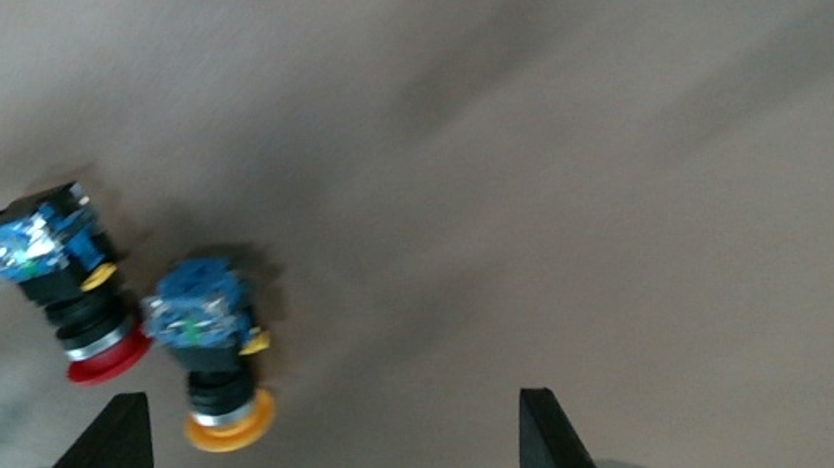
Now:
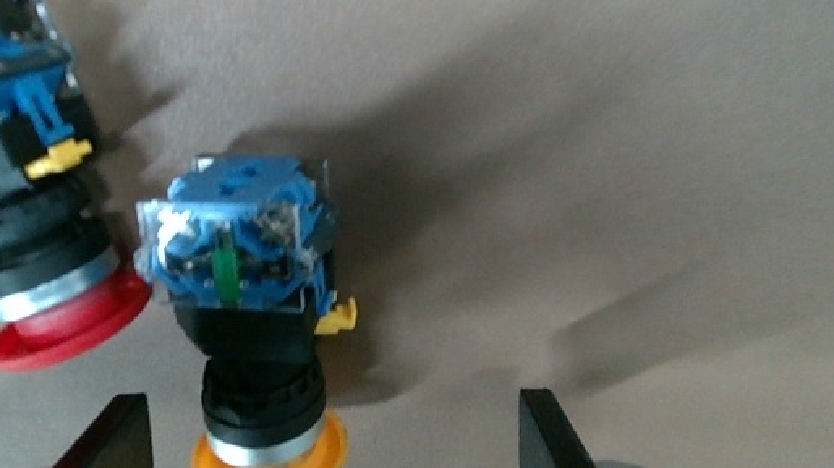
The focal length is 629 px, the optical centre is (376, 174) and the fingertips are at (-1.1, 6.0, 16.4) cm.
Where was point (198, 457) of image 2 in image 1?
[186, 423]
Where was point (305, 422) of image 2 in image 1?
[242, 400]
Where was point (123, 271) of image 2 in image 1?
[138, 327]
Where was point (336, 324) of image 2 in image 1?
[255, 347]
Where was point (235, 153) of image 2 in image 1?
[193, 256]
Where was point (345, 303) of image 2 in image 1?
[262, 334]
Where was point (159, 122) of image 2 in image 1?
[149, 244]
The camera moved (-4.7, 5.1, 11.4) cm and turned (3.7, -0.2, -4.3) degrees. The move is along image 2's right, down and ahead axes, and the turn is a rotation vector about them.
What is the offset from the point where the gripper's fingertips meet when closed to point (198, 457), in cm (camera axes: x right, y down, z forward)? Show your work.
Match in image 1: (186, 423)
Lens distortion: small, but the parallax is too slight for a reliable depth
Depth by eye ~ 15.0 cm
Right of the camera = (x - centre x) * depth / focal length = (198 - 376) * 15.0 / 629 = -4.2 cm
Down from the camera = (y - centre y) * depth / focal length = (457 - 174) * 15.0 / 629 = 6.7 cm
From the fingertips = (right, down, depth) - fingertips = (-4.2, 6.7, 15.0) - (-1.1, 6.0, 16.4) = (-3.1, 0.7, -1.4) cm
Between the fingers? maybe
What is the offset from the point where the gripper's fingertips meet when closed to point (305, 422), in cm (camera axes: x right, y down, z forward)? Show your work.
Match in image 1: (242, 400)
Lens distortion: small
With the camera's turn undone = (242, 400) rotated by (-3.7, 0.2, 4.3) degrees = (222, 436)
Disparity in x = 222 - 305 = -83 px
Pixels from centre = 222 - 376 = -154 px
Depth = (focal length * move right - pixels from centre * move ahead) / disparity = (629 * (-4.7) - (-154) * 11.4) / (-83) = (-2956.3 - (-1755.6)) / (-83) = -1200.7 / (-83) = 14.5 cm
Right of the camera = (x - centre x) * depth / focal length = (305 - 376) * 14.5 / 629 = -1.6 cm
Down from the camera = (y - centre y) * depth / focal length = (422 - 174) * 14.5 / 629 = 5.7 cm
From the fingertips = (right, down, depth) - fingertips = (-1.6, 5.7, 14.5) - (-1.1, 6.0, 16.4) = (-0.5, -0.3, -1.9) cm
Between the fingers? yes
